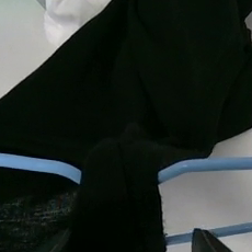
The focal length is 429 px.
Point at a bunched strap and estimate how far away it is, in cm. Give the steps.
Pixel: (118, 214)
Edge pixels: (74, 208), (164, 235)
Span in the image = √((164 - 74)² + (235 - 208)²) = 94 px
Physical span ≈ 3.2 cm
Depth = focal length · physical span / span in the image = 429 · 3.2 / 94 = 14.6 cm
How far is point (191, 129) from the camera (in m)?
0.283
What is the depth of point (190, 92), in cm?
27.8
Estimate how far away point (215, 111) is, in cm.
28.5
